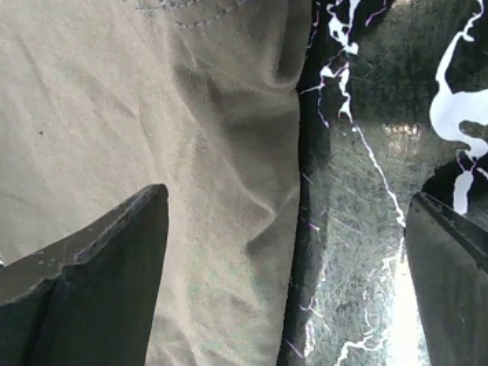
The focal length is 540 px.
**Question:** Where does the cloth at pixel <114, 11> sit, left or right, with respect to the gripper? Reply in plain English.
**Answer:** To bring the tool in line with the cloth at pixel <114, 11>, nudge it left.

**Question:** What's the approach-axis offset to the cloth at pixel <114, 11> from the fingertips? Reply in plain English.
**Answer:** Projected onto the approach axis, the distance from the fingertips to the cloth at pixel <114, 11> comes to 5.5 centimetres.

